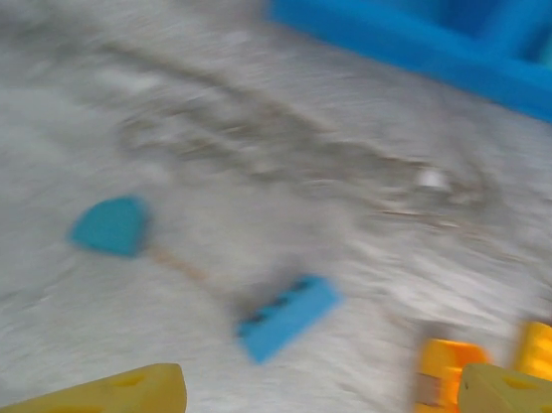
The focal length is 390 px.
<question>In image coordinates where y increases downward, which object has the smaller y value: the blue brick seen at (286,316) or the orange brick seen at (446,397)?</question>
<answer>the blue brick</answer>
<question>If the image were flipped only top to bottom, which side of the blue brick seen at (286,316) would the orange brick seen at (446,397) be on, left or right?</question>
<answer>right</answer>
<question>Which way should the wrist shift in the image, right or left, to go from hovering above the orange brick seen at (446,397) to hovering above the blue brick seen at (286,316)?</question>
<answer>left</answer>
